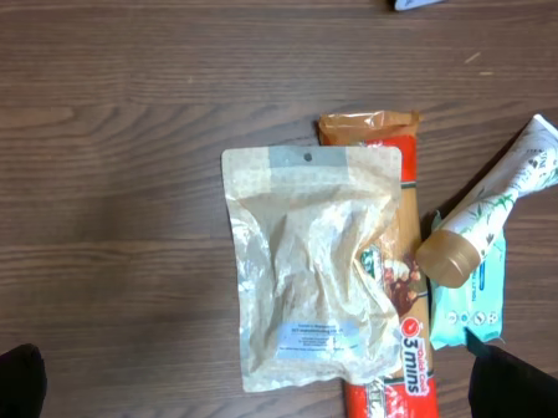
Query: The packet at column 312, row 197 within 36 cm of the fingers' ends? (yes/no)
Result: Yes
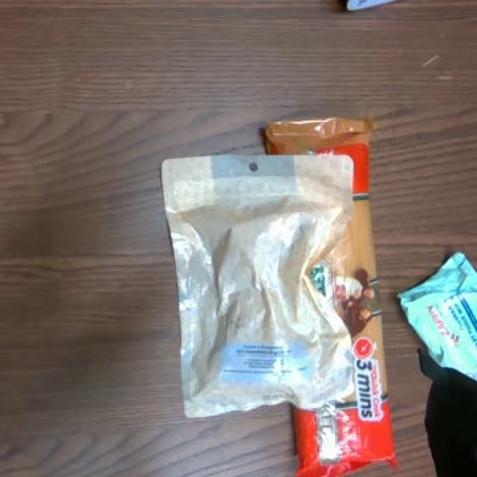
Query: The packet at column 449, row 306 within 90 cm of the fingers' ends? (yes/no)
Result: Yes
